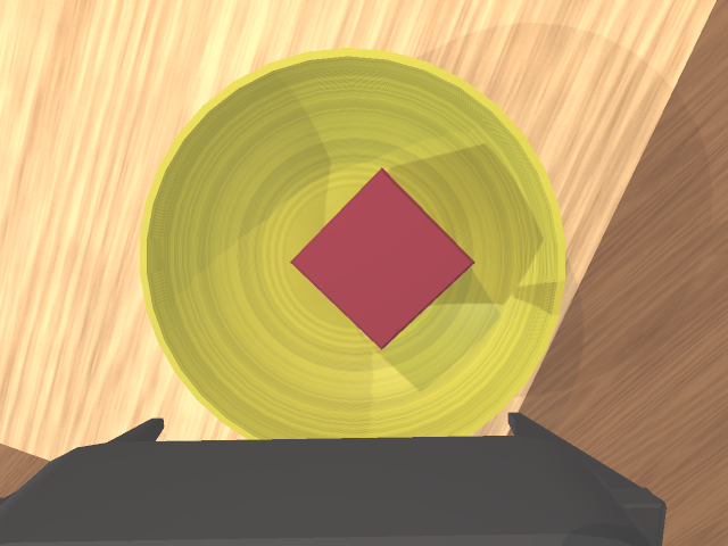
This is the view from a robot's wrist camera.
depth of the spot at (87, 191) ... 9.4 in
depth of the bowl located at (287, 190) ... 9.1 in
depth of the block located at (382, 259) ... 7.2 in
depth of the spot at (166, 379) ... 10.2 in
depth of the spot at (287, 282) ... 9.4 in
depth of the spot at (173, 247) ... 8.2 in
